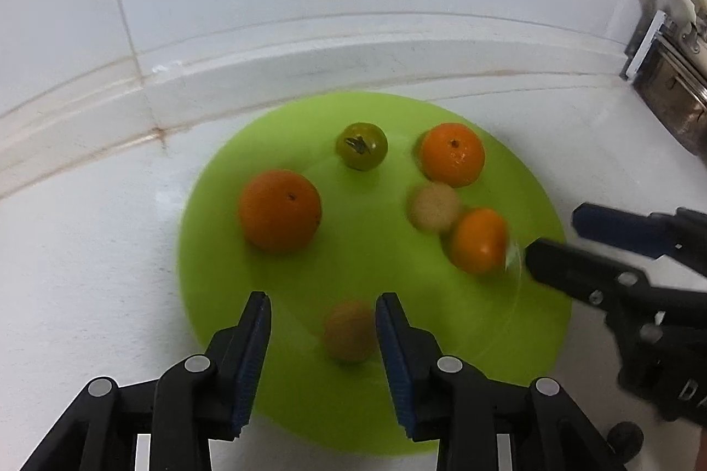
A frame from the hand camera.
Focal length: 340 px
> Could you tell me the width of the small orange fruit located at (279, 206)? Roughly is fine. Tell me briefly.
The small orange fruit located at (279, 206) measures 4 cm across.
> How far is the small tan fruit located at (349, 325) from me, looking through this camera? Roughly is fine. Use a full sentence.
In camera coordinates, the small tan fruit located at (349, 325) has a depth of 13 cm.
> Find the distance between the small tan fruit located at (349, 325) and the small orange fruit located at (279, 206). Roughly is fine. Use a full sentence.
The segment joining the small tan fruit located at (349, 325) and the small orange fruit located at (279, 206) has a length of 6 cm.
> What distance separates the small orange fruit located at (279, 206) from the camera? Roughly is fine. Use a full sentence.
The small orange fruit located at (279, 206) sits 15 cm from the camera.
